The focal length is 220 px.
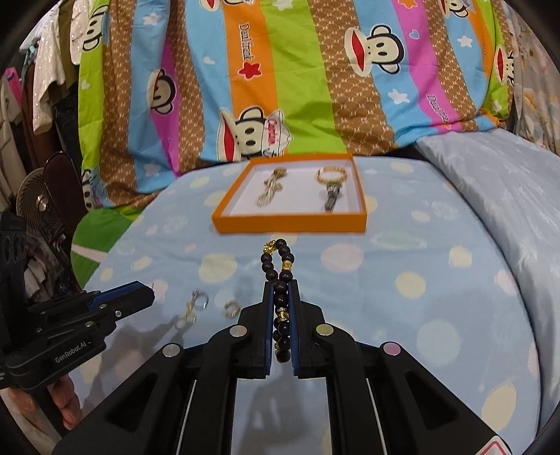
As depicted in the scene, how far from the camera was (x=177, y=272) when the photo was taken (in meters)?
0.266

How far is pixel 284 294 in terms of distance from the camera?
116 millimetres

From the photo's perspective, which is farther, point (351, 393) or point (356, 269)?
point (356, 269)

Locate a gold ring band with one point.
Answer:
[331, 175]

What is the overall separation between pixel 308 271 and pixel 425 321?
13.5cm

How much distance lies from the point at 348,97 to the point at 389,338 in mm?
561

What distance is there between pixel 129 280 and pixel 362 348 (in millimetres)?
331

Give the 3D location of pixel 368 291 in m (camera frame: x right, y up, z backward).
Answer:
(0.086, -0.056, -0.199)

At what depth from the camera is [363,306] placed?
0.614 ft

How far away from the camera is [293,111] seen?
0.517 m

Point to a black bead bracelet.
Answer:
(278, 270)

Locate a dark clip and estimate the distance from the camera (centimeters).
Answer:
(331, 200), 31.7 centimeters

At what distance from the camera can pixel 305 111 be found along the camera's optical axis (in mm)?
512

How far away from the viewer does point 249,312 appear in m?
0.093

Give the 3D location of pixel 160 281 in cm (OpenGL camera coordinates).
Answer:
(-16.5, -6.3, -25.9)

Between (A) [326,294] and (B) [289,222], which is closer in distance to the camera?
(A) [326,294]

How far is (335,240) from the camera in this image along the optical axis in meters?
0.260

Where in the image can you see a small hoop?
[232, 309]

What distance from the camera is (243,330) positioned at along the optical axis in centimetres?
7.6

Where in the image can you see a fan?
(35, 203)

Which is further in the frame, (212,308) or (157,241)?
(157,241)

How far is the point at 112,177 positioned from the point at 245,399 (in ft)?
2.353
